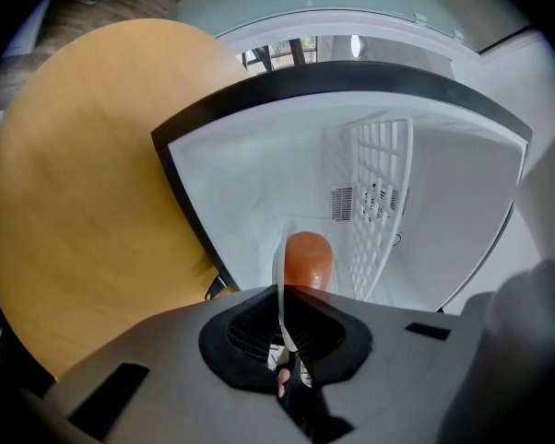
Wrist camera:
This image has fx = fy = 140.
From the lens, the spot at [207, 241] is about 0.160 m away.
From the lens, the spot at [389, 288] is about 0.266 m away.
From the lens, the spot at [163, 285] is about 0.128 m away.
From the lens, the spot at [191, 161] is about 0.111 m away.
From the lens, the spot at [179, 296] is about 0.146 m away.
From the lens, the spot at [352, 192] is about 0.288 m away.
